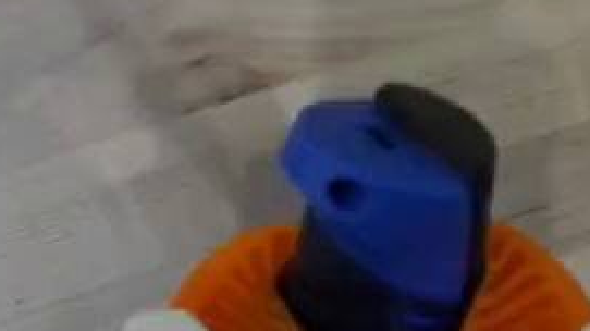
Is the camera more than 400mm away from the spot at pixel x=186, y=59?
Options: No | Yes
No

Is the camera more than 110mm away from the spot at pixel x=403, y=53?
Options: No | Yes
Yes

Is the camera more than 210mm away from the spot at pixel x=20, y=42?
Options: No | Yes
Yes

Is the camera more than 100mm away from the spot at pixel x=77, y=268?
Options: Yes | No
Yes

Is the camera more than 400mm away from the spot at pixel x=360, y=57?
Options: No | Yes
No

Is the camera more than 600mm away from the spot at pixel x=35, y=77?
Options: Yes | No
No

